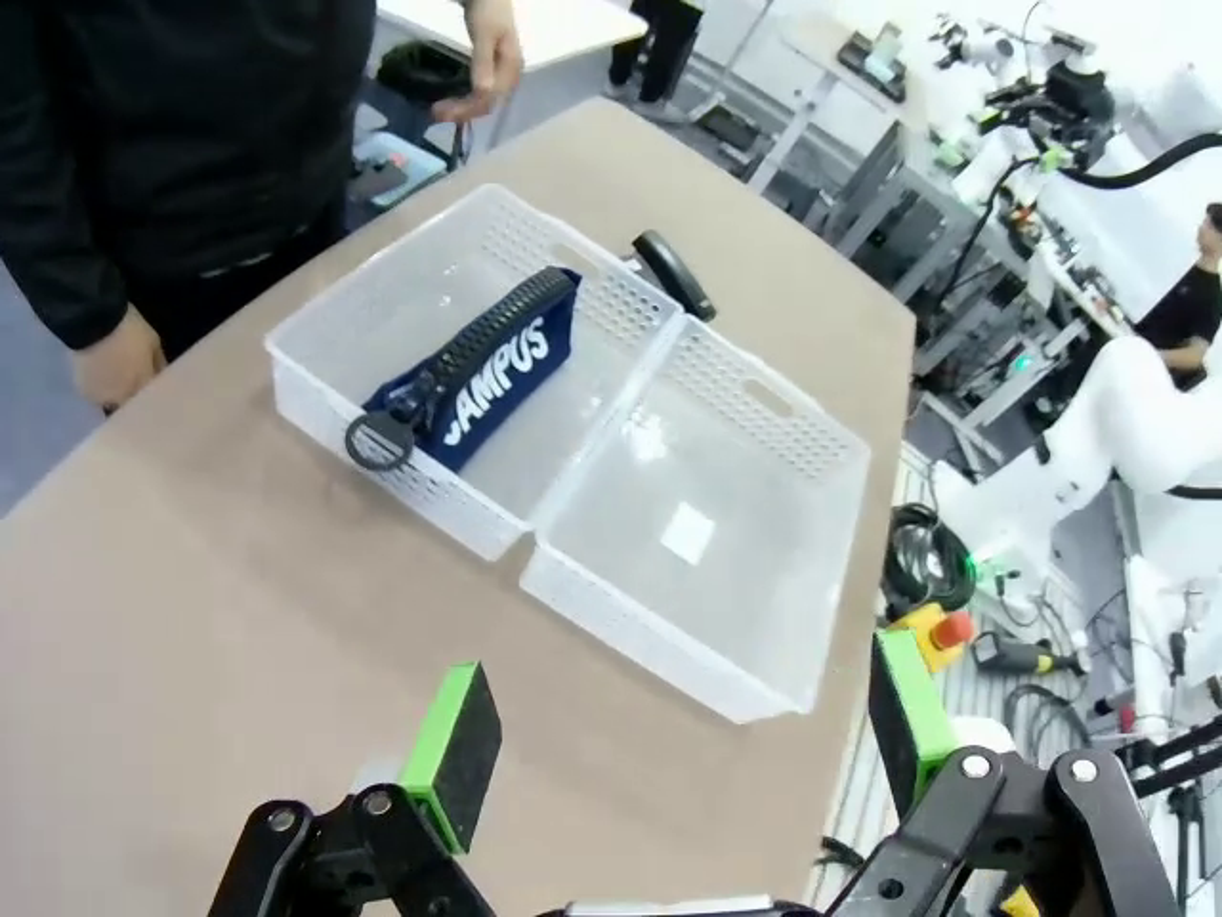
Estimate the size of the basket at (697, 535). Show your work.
Actual size ~ 22.8 cm
Edges: (595, 446), (836, 601)
Apparent size = sqrt((836 - 595)**2 + (601 - 446)**2) = 287 px
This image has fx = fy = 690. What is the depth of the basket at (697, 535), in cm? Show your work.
Distance = focal length * actual size / apparent size = 690 * 22.8 / 287 = 54.8 cm
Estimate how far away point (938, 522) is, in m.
0.893
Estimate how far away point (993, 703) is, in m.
0.809
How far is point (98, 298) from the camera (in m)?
0.430
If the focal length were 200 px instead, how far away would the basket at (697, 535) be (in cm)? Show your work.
Distance = focal length * actual size / apparent size = 200 * 22.8 / 287 = 15.9 cm
